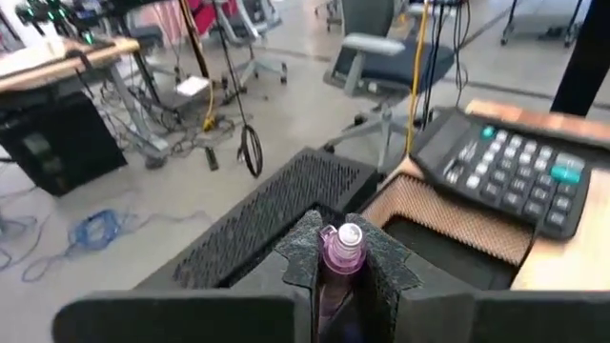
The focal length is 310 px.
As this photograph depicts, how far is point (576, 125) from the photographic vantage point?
60.9 cm

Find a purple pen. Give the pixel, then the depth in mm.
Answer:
(340, 250), 87 mm

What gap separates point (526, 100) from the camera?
2163mm

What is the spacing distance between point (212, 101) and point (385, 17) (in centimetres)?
159.9

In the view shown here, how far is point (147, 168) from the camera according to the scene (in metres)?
2.049

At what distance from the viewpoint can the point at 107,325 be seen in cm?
3.5

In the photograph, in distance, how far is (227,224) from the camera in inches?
28.98

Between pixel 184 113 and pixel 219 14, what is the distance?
2.903ft

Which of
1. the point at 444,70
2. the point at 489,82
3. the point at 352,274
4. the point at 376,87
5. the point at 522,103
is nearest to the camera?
the point at 352,274

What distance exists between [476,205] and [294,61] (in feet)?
11.129

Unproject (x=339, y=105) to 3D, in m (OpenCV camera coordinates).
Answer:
(0.257, -0.551, 2.446)

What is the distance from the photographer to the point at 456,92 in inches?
93.58

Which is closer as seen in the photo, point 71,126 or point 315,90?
point 71,126

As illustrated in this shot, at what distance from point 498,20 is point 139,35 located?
378.9 cm

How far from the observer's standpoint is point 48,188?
187.5 centimetres

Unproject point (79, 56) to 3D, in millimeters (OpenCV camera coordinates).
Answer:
(-1227, -637, 1644)

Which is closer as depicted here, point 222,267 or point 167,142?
point 222,267

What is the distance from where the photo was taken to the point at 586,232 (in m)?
0.254
